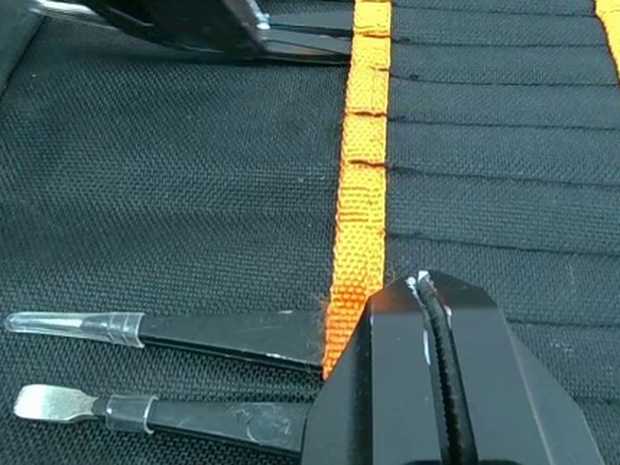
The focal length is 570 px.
[request] How far away does the spot at x=28, y=67 sit from the point where this was shot in inches?
[reply] 6
[request] Which object, the spot at x=112, y=58 or the spot at x=455, y=357, has more distance to the camera?
[reply] spot at x=112, y=58
[request] The spot at x=444, y=175 — depth in inches?
[reply] 5
[request] I need the actual distance from the spot at x=455, y=357 to the spot at x=444, y=175, not the on-screen one. (in inches)
[reply] 3
[request] Would you say the spot at x=522, y=227 lies more than 2.3 inches from where the camera is? Reply YES or NO.
[reply] YES
